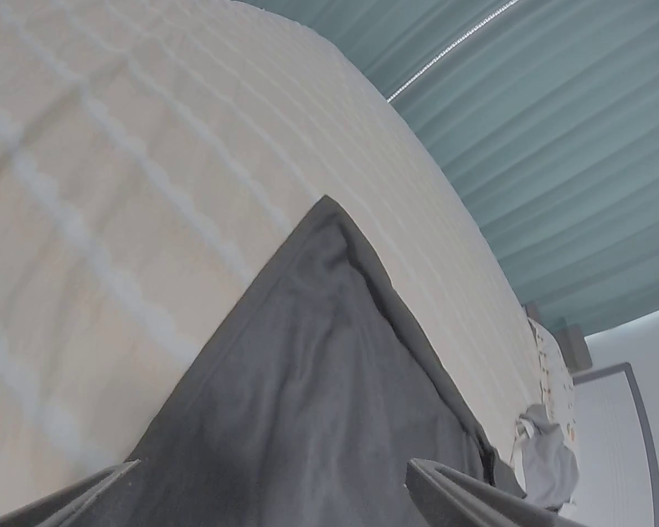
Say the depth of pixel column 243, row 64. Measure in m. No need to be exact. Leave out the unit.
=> 0.39
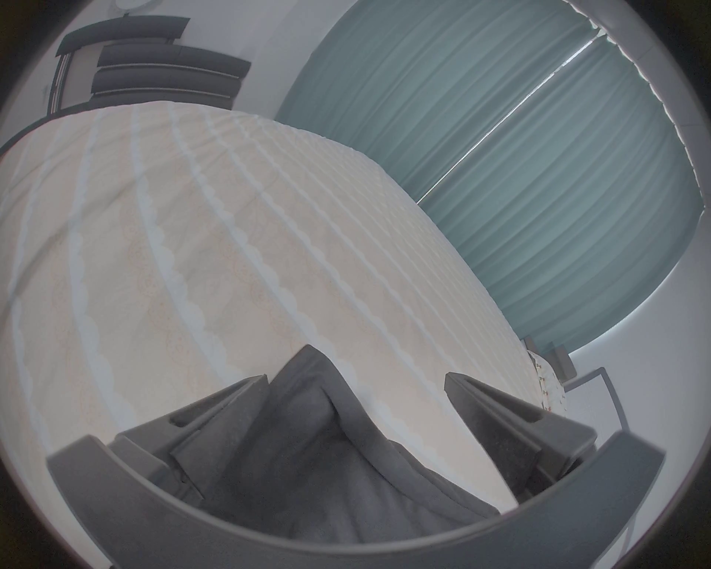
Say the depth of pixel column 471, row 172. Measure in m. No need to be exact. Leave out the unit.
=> 0.99
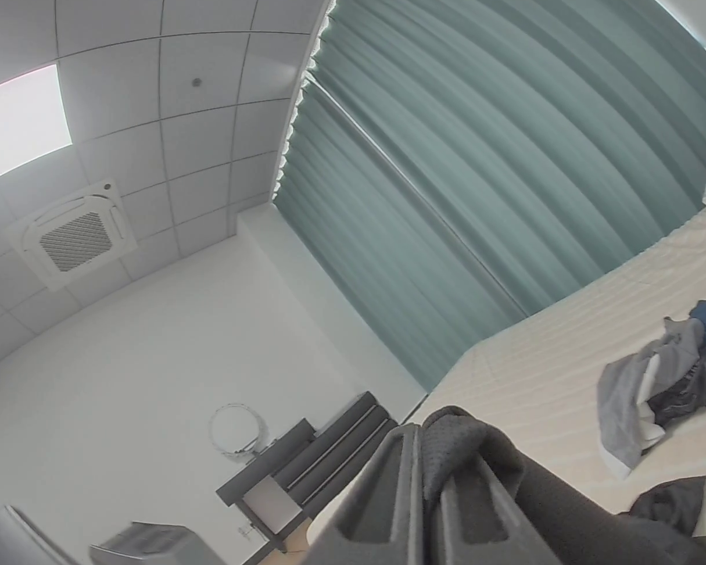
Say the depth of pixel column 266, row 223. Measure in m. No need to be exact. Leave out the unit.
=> 3.46
